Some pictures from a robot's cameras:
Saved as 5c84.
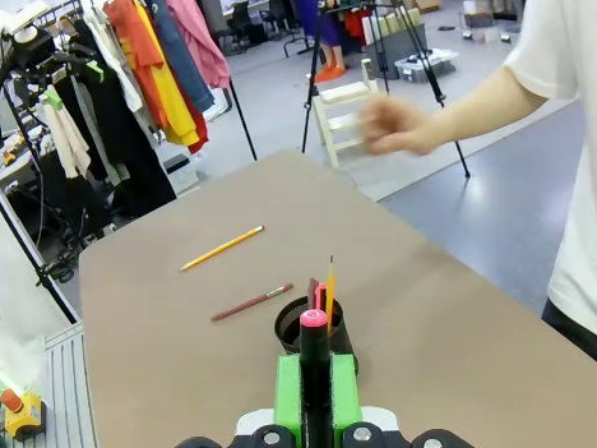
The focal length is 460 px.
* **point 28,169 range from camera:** 3.2 m
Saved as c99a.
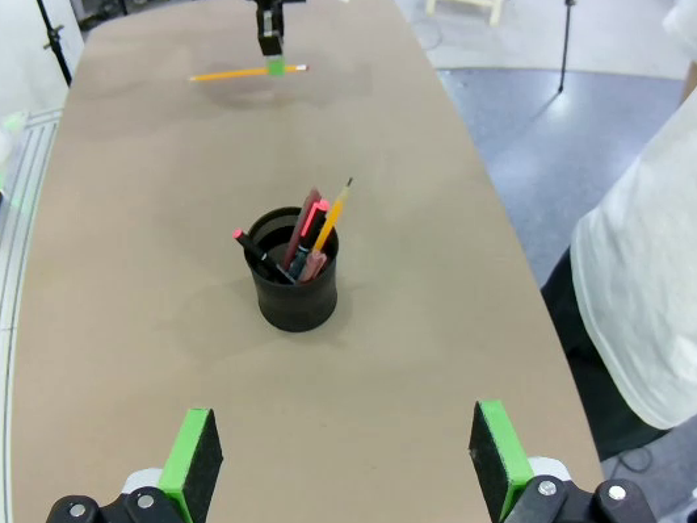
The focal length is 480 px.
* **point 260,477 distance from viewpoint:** 0.4 m
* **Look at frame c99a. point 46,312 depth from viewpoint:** 0.5 m
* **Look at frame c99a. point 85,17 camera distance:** 2.5 m
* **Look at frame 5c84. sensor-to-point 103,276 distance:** 0.9 m
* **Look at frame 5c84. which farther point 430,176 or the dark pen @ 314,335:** Point 430,176
